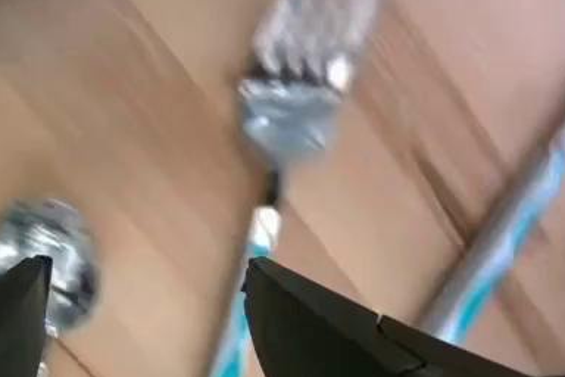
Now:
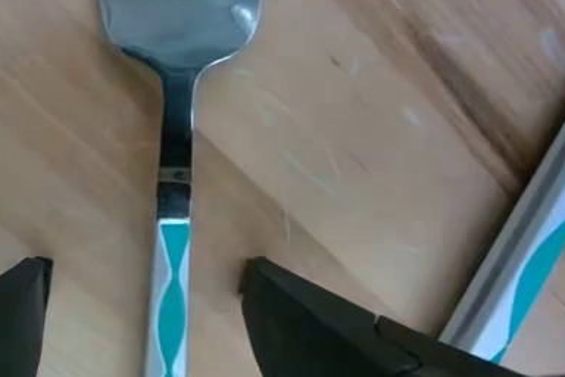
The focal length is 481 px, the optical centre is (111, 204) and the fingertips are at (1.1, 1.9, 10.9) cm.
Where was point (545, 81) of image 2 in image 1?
[486, 191]
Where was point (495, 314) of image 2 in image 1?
[448, 319]
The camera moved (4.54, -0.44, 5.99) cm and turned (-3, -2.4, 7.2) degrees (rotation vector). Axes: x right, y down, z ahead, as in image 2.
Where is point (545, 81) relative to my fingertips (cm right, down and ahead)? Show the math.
Same point in image 1: (486, 191)
Lens distortion: small
With the camera's turn undone = (486, 191) rotated by (3, 2.4, -7.2) degrees = (515, 115)
Shift in y = 115 - 81 = 34 px
Pixels from centre = 115 - 204 = -89 px
Depth = (focal length * move down - pixels from centre * move ahead) / shift = (481 * (-0.44) - (-89) * 5.99) / 34 = (-211.64 - (-533.11)) / 34 = 321.47 / 34 = 9.5 cm
Right of the camera = (x - centre x) * depth / focal length = (545 - 111) * 9.5 / 481 = 8.6 cm
Down from the camera = (y - centre y) * depth / focal length = (81 - 204) * 9.5 / 481 = -2.4 cm
Offset = (right, down, depth) - fingertips = (8.6, -2.4, 9.5) - (1.1, 1.9, 10.9) = (7.5, -4.3, -1.4) cm
Between the fingers? no
